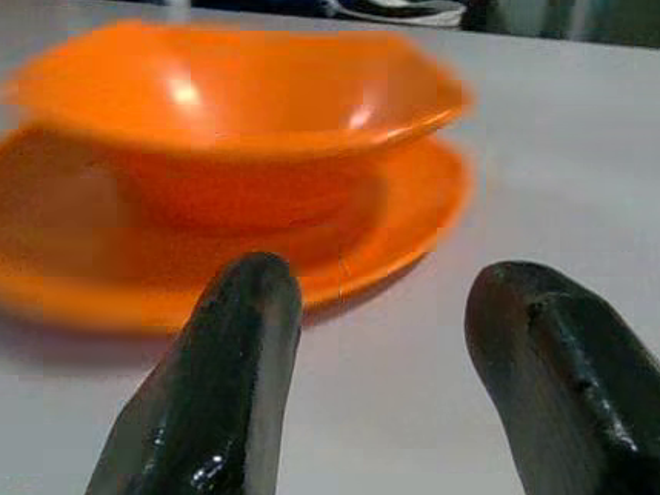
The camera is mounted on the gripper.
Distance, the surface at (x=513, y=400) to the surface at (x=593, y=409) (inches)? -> approximately 0.9 in
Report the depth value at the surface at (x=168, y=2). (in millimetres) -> approximately 799 mm
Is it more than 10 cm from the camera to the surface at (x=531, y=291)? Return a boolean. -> false
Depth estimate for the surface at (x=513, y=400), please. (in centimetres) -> approximately 8.5 cm
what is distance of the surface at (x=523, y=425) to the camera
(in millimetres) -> approximately 81 mm
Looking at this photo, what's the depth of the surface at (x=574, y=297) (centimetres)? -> approximately 7.8 cm
